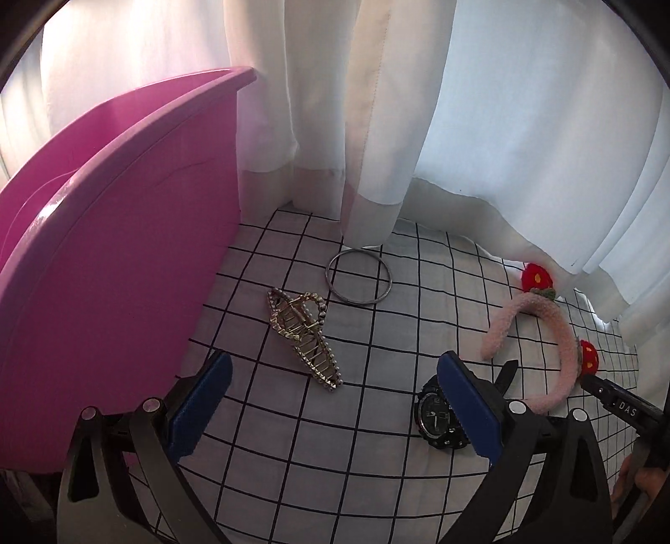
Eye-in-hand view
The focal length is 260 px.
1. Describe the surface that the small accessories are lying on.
White cloth with a black grid pattern
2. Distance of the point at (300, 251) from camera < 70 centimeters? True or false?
True
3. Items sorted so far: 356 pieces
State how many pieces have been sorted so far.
So far, 356 pieces have been sorted.
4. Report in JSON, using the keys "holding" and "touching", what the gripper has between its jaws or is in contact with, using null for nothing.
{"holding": null, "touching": null}
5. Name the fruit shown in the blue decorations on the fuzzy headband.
They're red, and look like strawberries.
